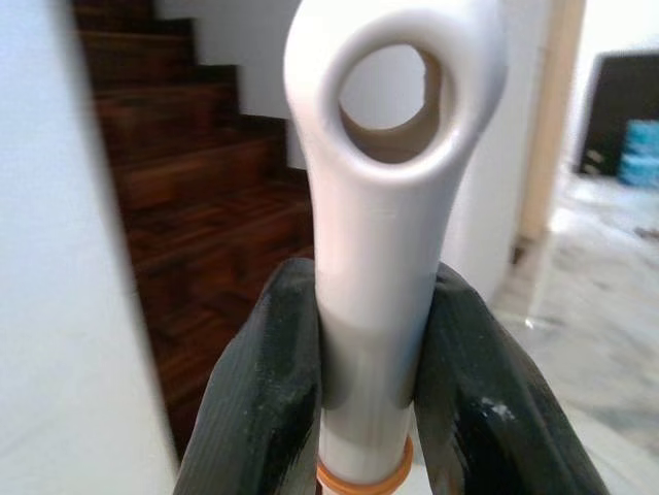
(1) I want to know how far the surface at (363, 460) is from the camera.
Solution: ~8.7 centimetres
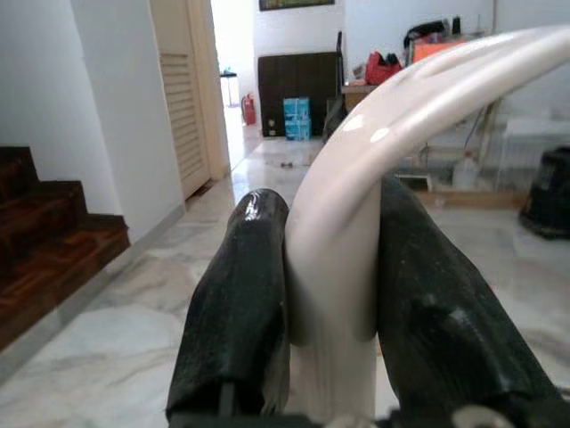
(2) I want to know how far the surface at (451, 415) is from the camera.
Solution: ~8.2 centimetres
